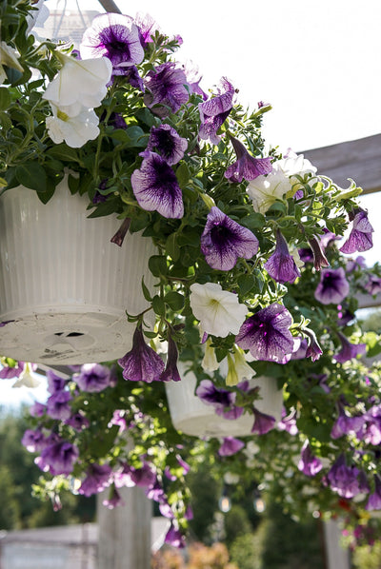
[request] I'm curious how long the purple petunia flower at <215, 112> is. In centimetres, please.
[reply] 7 cm
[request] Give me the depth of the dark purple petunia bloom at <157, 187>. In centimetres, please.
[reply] 114 cm
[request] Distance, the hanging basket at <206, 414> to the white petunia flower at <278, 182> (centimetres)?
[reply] 73 cm
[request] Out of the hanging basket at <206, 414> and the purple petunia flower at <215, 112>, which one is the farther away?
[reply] The hanging basket
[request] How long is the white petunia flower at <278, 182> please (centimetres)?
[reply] 8 cm
